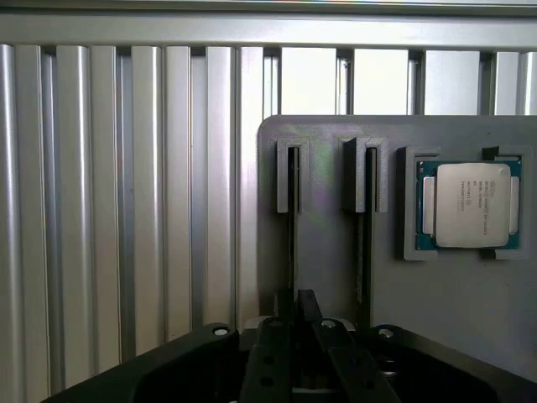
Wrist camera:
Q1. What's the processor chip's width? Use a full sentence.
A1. The width across the processor chip works out to 3.9 centimetres.

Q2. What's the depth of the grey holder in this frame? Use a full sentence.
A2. The grey holder has a depth from the camera of 17.7 centimetres.

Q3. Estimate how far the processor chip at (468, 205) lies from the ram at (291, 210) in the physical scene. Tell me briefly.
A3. Straight-line distance, the ram to the processor chip: 8.8 centimetres.

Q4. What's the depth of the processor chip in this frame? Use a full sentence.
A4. The distance from the camera to the processor chip is 16.2 centimetres.

